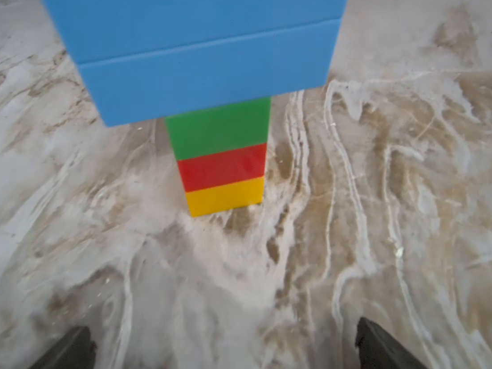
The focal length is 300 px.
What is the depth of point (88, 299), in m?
0.115
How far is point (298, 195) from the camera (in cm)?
13.4
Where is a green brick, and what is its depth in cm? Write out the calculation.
Position in the image: (228, 127)
Edge pixels: (170, 139), (269, 119)
Apparent span = sqrt((269 - 170)**2 + (139 - 119)**2) = 101 px
Real span ~ 3.1 cm
Distance = focal length * real span / apparent span = 300 * 3.1 / 101 = 9.2 cm
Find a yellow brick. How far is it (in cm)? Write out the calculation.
Position in the image: (237, 194)
Edge pixels: (188, 205), (263, 189)
Apparent span = sqrt((263 - 188)**2 + (205 - 189)**2) = 77 px
Real span ~ 3.2 cm
Distance = focal length * real span / apparent span = 300 * 3.2 / 77 = 12.5 cm
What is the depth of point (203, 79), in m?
0.072
